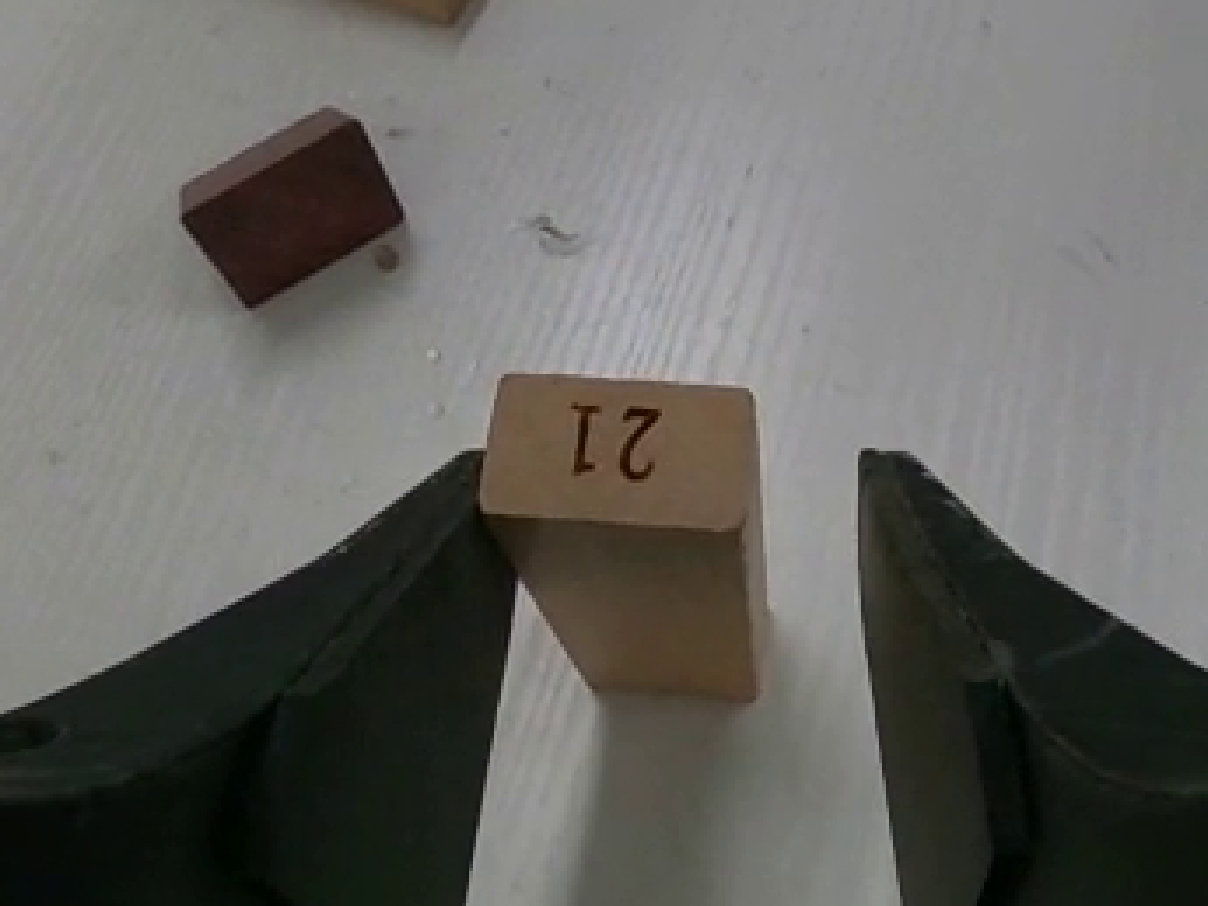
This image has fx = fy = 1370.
Q1. Suppose scene points in front of the lens get negative z values. Which object's z is the minimum of the two, the small dark reddish-brown wooden block @ 306,194 or the numbered tan block @ 618,480? Return JSON.
A1. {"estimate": "the small dark reddish-brown wooden block"}

Q2. If a portrait-mode effect kept the foreground crisp and blurred the background, which of the small dark reddish-brown wooden block @ 306,194 or the numbered tan block @ 618,480 would end up sharper? Return JSON.
A2. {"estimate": "the numbered tan block"}

Q3. Which should a helper touch first if told to work through the objects from right to left in this photo, the numbered tan block @ 618,480 or the small dark reddish-brown wooden block @ 306,194? Return JSON.
A3. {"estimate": "the numbered tan block"}

Q4. Counting the small dark reddish-brown wooden block @ 306,194 and the numbered tan block @ 618,480, how many lie further right in the image than the numbered tan block @ 618,480: one or none? Return JSON.
A4. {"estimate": "none"}

